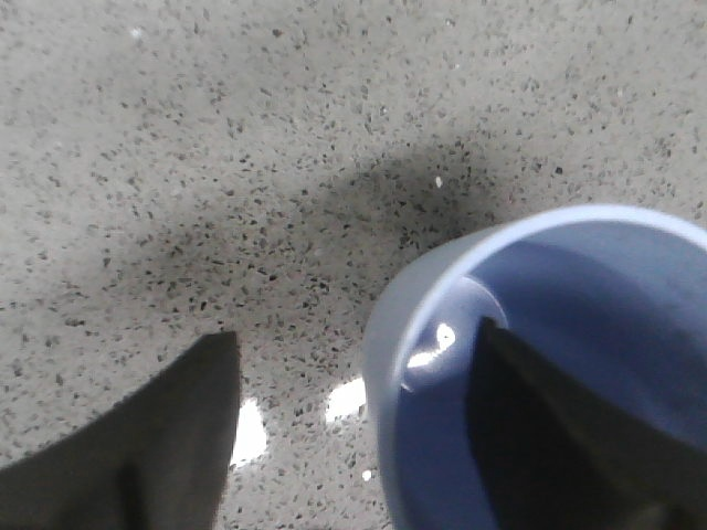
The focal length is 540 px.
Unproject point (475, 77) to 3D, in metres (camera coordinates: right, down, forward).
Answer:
(0.045, -0.060, 0.202)

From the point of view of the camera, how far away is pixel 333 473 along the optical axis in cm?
19.1

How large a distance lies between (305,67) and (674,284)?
136 millimetres

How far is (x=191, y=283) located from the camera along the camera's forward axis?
18.8 cm

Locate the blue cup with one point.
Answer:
(443, 297)

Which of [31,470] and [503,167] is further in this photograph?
[503,167]

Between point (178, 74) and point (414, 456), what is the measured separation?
148 millimetres

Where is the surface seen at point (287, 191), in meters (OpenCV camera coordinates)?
(-0.024, -0.017, 0.193)

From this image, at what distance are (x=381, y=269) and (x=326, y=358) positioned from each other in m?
0.037

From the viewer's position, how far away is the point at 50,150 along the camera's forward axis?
18.5cm

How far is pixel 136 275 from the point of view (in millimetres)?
187

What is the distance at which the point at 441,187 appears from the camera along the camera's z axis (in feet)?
0.653

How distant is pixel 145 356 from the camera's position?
186 millimetres

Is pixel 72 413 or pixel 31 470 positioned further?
pixel 72 413

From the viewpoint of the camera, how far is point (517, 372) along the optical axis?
0.314ft

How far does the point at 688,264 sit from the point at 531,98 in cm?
11.1

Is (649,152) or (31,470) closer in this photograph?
(31,470)

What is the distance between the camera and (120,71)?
0.618 ft
